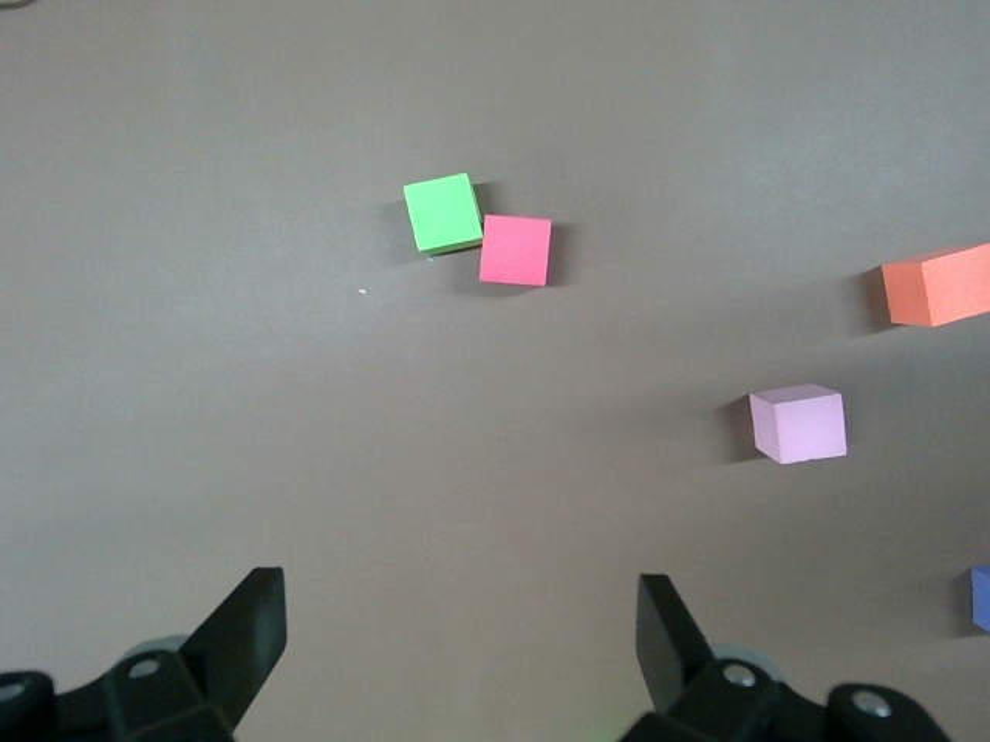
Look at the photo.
Width-wise, the pink block near (517, 240) comes in at 6.1cm.
